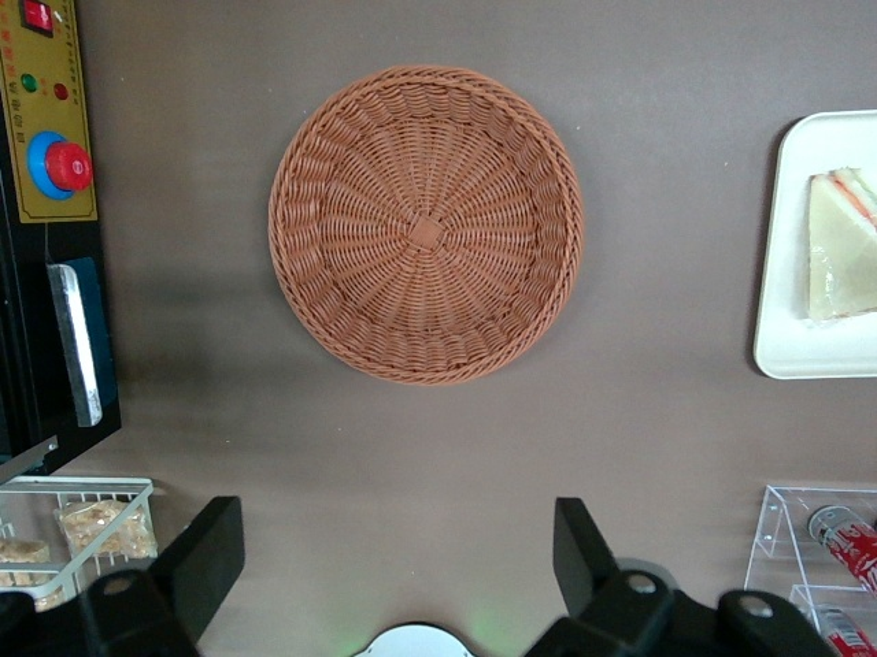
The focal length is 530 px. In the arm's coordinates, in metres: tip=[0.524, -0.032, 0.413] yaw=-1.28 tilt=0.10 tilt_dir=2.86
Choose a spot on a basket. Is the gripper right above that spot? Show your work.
Basket: at (428, 222)
Going straight down, the gripper lands at: (449, 289)
Gap right in the image ≈ -0.020 m
Gap up in the image ≈ 0.069 m
Image right, in the arm's axes = (cos(yaw), sin(yaw)) = (cos(-1.28), sin(-1.28)) = (0.287, -0.958)
Image up, in the arm's axes = (-sin(yaw), cos(yaw)) = (0.958, 0.287)
Move = gap right * image right + gap up * image up = -0.020 * (0.287, -0.958) + 0.069 * (0.958, 0.287) = (0.060, 0.039) m
Target = tip + move = (0.524, -0.032) + (0.060, 0.039) = (0.584, 0.007) m
Distance to move = sqrt(0.060^2 + 0.039^2) = 0.072 m
Lined up (within 0.02 m)? 0.072 >= 0.02, so no
